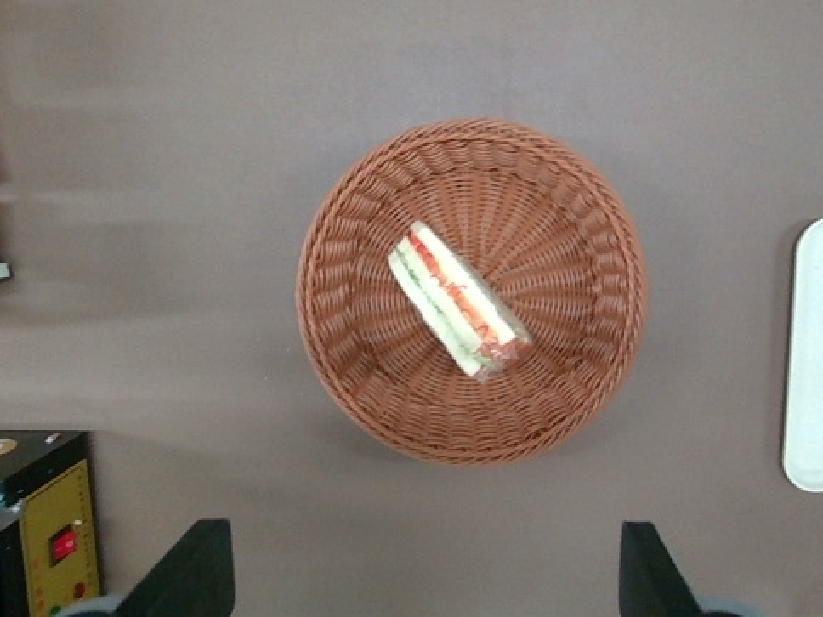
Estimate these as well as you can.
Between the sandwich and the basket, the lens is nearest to the sandwich.
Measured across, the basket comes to 290 mm.
